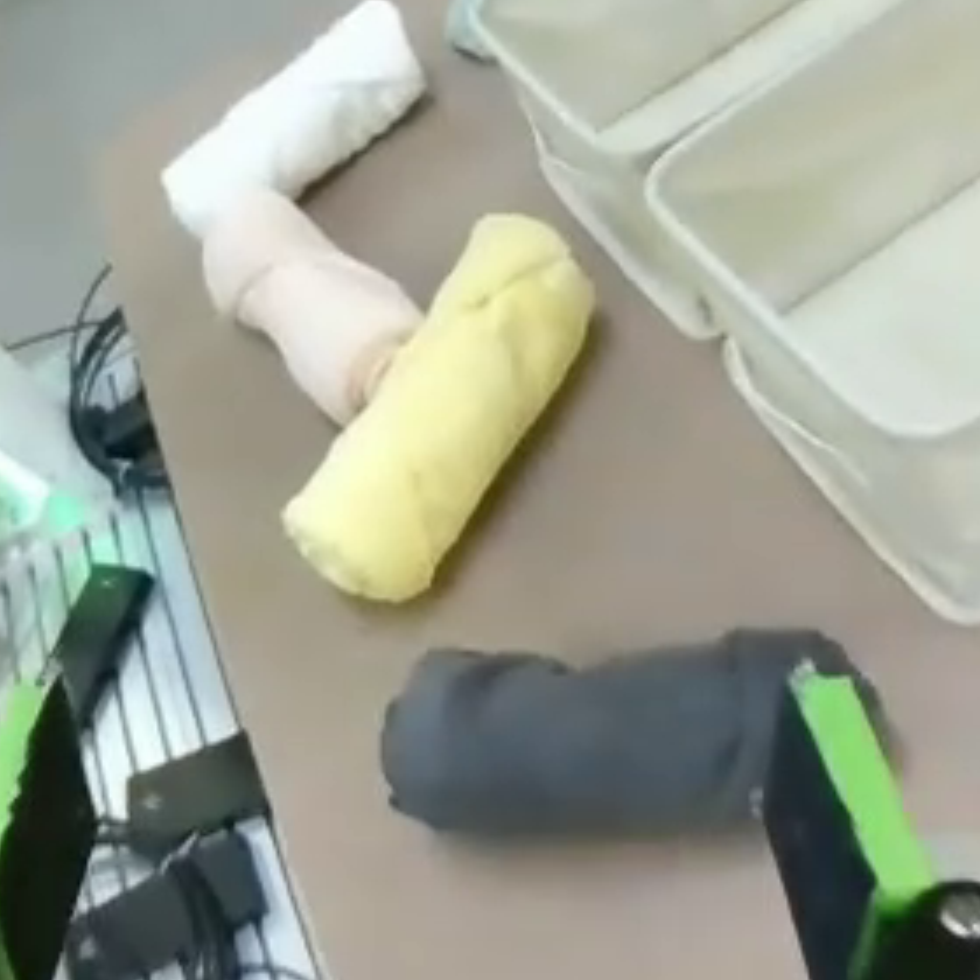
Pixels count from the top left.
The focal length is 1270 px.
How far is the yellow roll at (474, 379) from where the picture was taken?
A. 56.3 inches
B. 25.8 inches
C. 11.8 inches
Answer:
B
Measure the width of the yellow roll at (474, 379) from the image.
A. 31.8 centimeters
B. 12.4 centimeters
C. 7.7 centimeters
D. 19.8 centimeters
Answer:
C
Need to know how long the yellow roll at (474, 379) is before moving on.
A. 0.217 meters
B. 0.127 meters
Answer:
A
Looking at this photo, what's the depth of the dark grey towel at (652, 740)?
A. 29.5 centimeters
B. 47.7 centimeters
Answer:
B
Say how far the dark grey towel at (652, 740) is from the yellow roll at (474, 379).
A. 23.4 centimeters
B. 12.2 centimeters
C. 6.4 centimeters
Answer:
A
